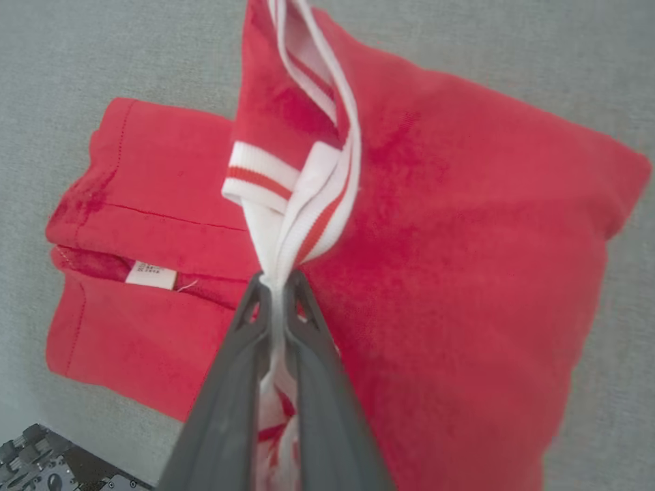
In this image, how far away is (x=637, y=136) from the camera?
0.17 metres

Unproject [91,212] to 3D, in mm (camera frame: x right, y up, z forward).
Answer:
(-141, 20, 184)

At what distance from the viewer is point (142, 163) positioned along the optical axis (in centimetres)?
18.9

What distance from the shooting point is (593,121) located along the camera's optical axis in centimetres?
16.8

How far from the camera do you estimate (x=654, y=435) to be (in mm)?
141

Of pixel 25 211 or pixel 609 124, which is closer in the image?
pixel 609 124

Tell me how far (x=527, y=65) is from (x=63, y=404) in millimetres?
328

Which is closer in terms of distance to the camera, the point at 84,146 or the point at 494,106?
the point at 494,106

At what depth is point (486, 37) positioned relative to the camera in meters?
0.19

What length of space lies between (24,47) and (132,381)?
11.34 inches

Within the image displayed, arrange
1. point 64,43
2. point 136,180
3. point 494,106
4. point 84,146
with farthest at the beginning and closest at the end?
point 64,43
point 84,146
point 136,180
point 494,106

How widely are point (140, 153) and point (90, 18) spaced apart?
0.478 ft

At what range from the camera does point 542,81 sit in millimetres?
176

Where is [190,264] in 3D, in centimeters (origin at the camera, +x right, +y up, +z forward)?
(-7.4, -1.0, 17.1)

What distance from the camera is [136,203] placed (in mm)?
184

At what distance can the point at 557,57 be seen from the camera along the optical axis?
0.18 metres

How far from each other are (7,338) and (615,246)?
363 millimetres
